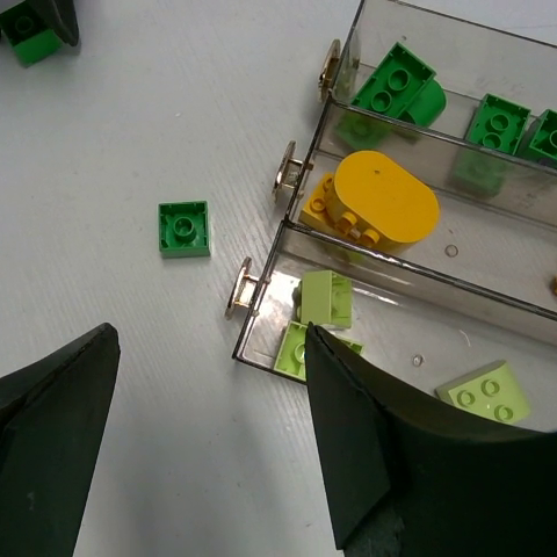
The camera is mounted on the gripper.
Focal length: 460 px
Question: Relative to the green lego at <181, 221>, is steering to the left a move toward or away from it?
Answer: Toward.

Question: Approaching the green lego at <181, 221> to sweep it over to the green brick at <33, 40>: come at it from the right or left, in camera terms?
Answer: Right.

